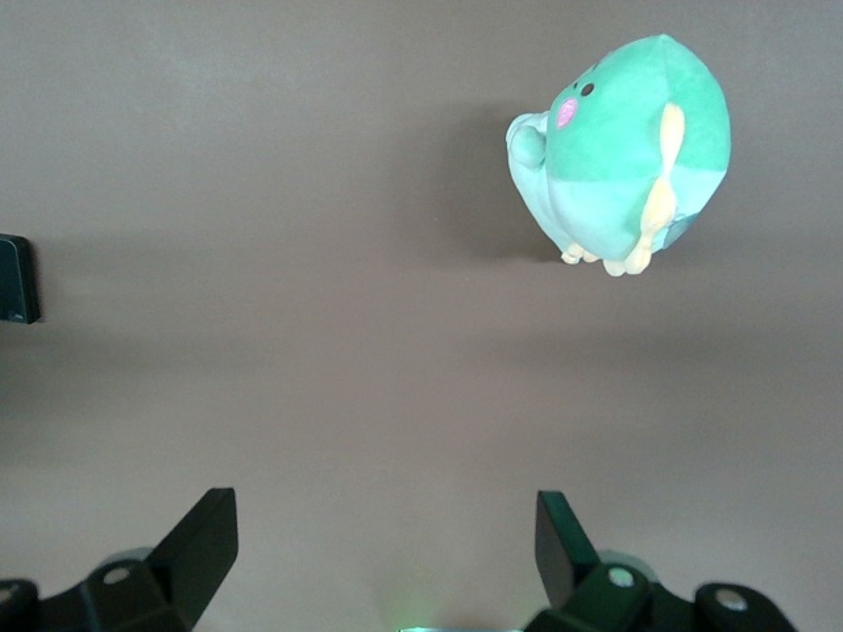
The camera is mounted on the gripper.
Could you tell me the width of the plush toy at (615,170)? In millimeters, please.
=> That'd be about 108 millimeters.
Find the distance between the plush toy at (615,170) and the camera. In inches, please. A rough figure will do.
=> The camera is 11 inches from the plush toy at (615,170).
